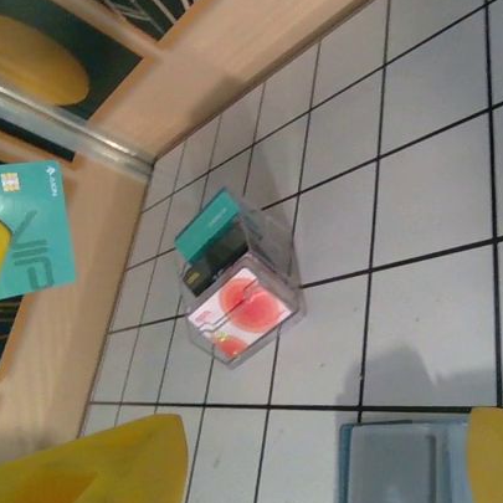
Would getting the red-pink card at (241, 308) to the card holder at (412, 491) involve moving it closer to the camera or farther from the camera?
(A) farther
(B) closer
(B)

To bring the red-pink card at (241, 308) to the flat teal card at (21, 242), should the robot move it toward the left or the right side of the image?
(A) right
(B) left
(B)

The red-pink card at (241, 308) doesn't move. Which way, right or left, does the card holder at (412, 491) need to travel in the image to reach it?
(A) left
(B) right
(A)

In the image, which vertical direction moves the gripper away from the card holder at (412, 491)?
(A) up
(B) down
(A)

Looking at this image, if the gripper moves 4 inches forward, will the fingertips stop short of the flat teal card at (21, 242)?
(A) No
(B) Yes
(B)

